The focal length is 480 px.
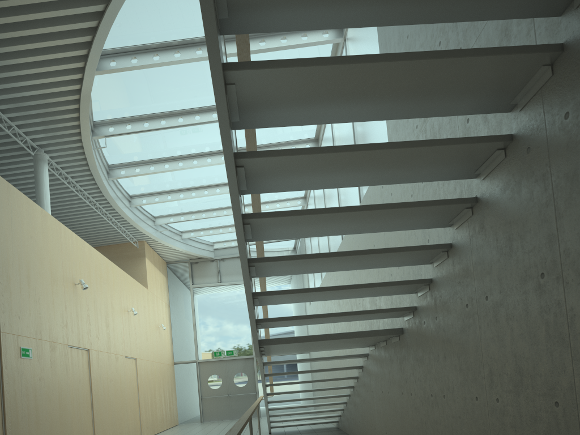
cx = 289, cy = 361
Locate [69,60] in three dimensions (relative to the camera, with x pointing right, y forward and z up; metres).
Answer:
(-2.75, 6.01, 3.76)

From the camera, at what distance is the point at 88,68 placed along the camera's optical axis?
20.0ft

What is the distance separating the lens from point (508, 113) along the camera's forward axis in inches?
104

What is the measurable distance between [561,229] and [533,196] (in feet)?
0.99

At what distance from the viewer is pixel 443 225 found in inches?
139

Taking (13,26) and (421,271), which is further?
(13,26)

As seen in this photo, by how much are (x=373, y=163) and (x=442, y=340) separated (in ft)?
5.60

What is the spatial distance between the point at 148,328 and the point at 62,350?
5.77 meters

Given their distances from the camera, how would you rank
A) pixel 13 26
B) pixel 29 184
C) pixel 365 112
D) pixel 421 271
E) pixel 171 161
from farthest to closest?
pixel 171 161 > pixel 29 184 > pixel 13 26 > pixel 421 271 > pixel 365 112

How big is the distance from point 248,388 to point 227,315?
2.63 metres

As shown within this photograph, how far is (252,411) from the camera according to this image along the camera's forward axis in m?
4.73

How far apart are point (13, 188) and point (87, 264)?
262cm

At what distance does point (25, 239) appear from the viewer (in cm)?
680

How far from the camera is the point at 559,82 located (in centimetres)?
218

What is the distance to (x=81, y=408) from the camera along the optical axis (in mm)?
8356

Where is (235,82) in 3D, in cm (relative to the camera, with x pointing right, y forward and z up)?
(-24, 216, 125)

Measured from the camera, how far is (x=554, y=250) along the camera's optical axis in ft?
7.65

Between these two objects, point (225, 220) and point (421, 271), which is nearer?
point (421, 271)

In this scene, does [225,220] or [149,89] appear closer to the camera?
[149,89]

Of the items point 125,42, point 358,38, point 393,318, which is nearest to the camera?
point 393,318

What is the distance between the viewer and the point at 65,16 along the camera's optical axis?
5.37 m

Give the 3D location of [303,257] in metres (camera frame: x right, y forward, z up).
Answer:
(0.10, 3.52, 0.76)

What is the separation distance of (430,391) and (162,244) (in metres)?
12.1
